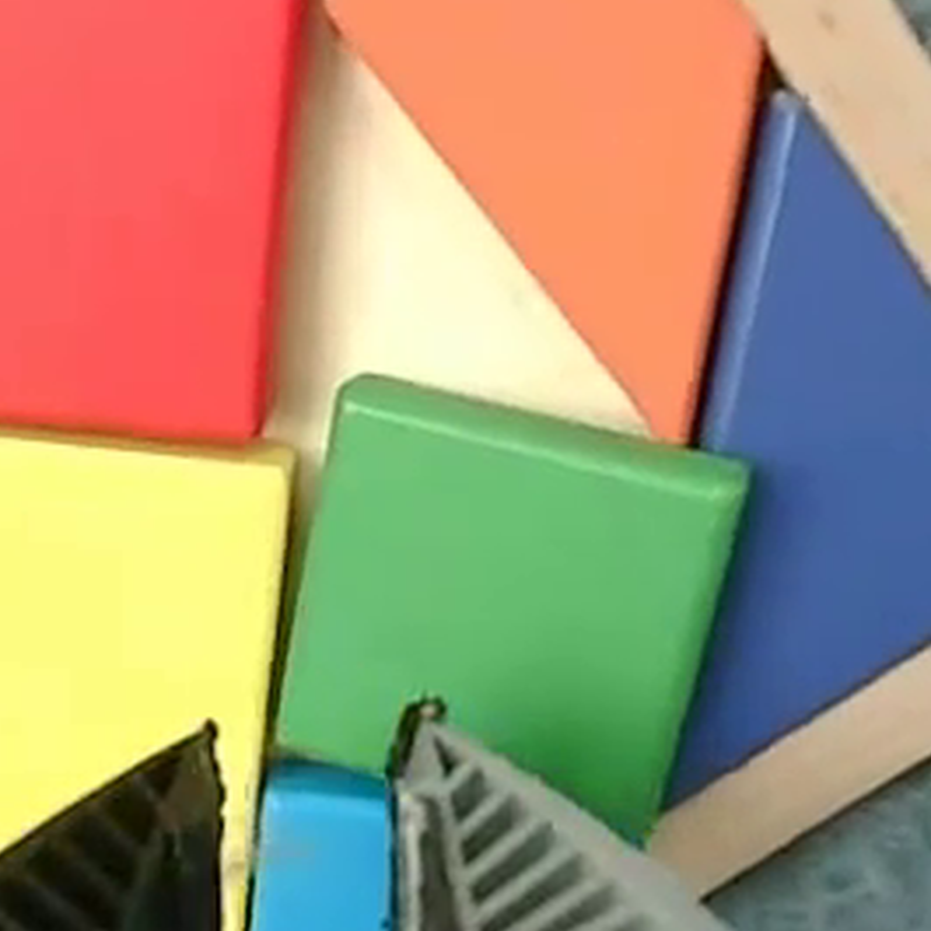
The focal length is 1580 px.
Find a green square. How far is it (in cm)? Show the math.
Location: (505, 565)
Opposite edges: (307, 554), (700, 654)
Apparent size = sqrt((700 - 307)**2 + (654 - 554)**2) = 406 px
Real size ~ 3.6 cm
Distance from the camera = focal length * real size / apparent size = 1580 * 3.6 / 406 = 14.0 cm
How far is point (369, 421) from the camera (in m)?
0.135
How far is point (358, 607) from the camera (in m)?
0.141
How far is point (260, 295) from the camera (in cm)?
13.2
